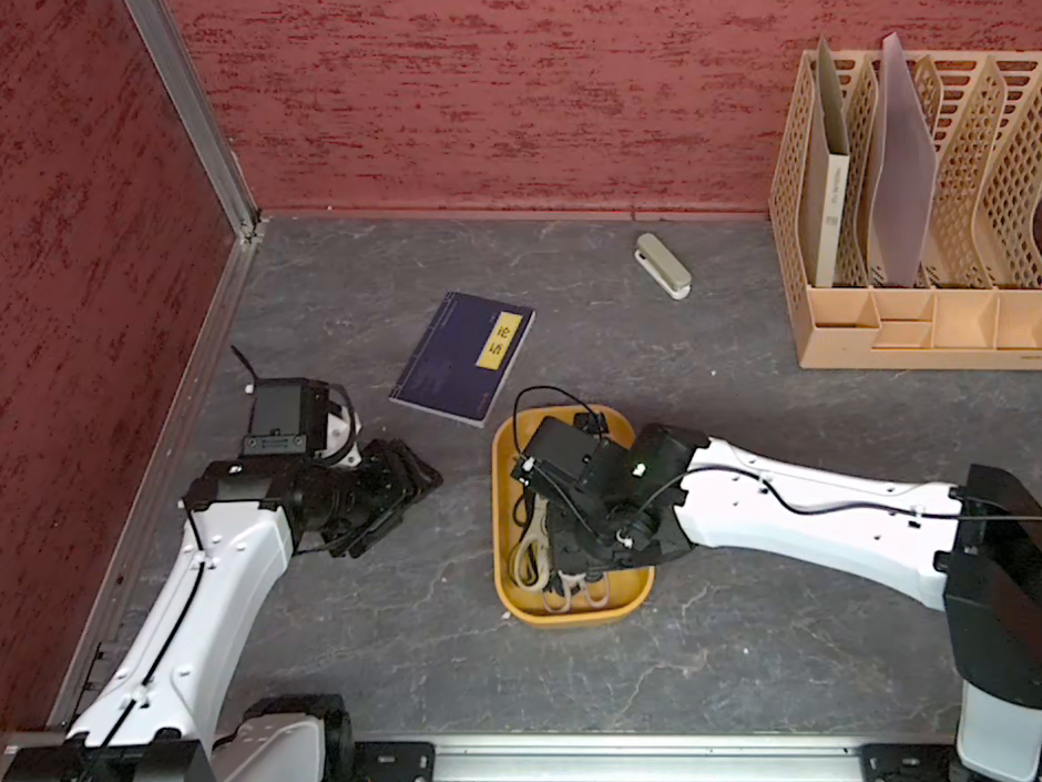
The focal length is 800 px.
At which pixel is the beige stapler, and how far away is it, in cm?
(652, 254), 115.0 cm
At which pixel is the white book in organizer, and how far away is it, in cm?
(830, 151), 88.4 cm
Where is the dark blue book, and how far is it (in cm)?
(456, 373), 104.3 cm
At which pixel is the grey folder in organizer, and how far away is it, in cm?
(905, 195), 104.7 cm
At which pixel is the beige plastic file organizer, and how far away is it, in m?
(903, 197), 1.048 m
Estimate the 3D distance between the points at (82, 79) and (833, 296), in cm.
91.4
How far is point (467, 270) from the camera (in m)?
1.170
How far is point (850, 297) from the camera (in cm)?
104.3
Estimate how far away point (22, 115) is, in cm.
79.1
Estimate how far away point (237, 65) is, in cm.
107.0
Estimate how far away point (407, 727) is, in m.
0.789
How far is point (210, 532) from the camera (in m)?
0.542
